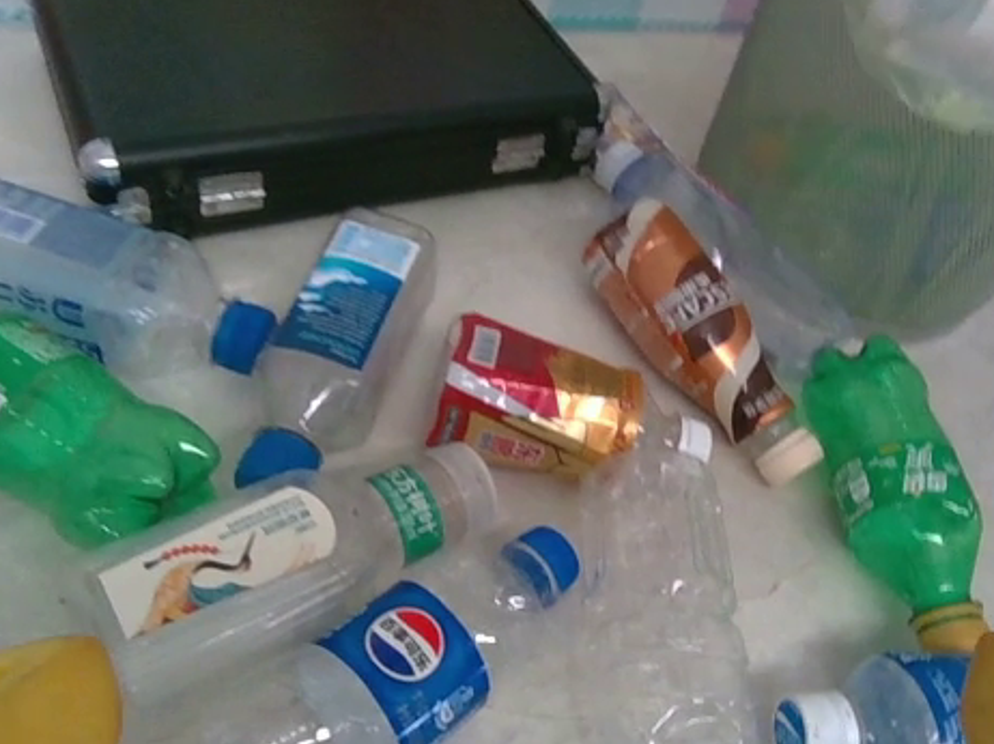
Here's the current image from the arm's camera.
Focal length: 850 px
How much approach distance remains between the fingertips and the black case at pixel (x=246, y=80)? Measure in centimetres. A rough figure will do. Around 40 centimetres to go.
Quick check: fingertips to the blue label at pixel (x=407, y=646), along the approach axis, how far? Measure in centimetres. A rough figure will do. 15 centimetres more.
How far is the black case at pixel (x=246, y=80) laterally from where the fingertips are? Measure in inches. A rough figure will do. It's 6 inches to the left.
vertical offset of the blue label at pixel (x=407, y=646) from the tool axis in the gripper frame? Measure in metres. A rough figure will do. It's 0.14 metres down in the gripper's frame.
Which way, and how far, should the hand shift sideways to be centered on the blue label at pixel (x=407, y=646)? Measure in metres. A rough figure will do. Around 0.04 metres to the left.
